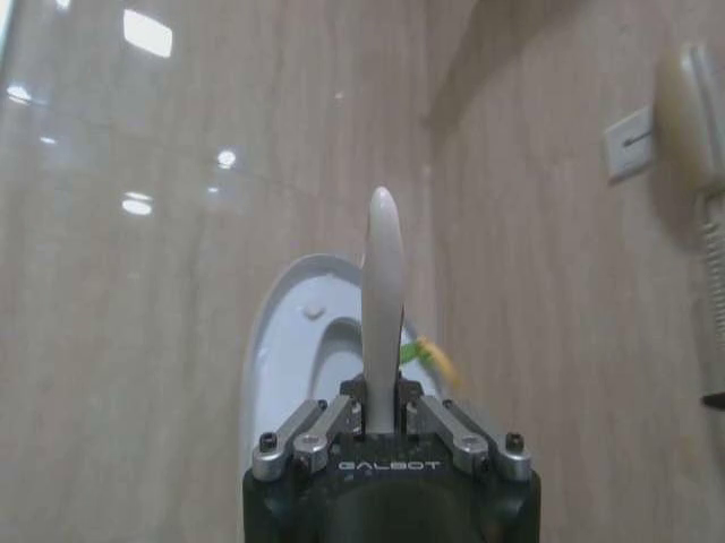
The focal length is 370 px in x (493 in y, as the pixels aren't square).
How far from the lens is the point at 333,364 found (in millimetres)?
666

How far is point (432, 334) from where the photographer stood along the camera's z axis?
3.824 feet

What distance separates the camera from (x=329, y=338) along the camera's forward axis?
26.16 inches

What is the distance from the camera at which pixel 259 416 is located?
0.513m
